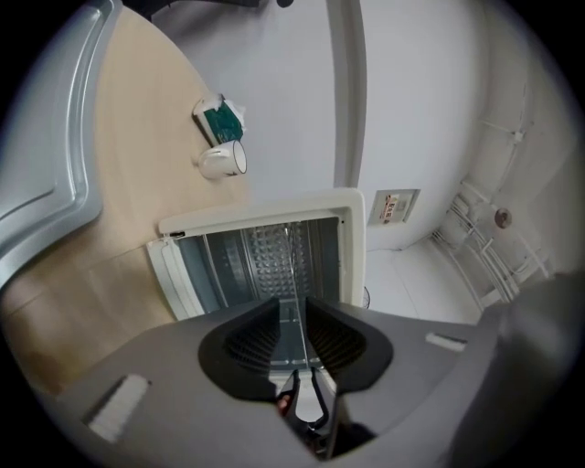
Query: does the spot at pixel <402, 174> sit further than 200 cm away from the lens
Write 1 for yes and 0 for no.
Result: 0
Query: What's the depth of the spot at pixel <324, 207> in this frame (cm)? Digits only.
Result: 13
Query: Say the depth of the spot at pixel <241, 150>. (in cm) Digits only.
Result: 28
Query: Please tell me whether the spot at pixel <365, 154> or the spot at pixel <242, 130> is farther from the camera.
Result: spot at pixel <365, 154>
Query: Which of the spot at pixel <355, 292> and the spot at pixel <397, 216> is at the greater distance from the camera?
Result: spot at pixel <397, 216>
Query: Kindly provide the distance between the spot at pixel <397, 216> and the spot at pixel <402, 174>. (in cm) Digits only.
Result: 52
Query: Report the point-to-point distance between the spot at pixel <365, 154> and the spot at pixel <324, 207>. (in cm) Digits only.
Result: 99
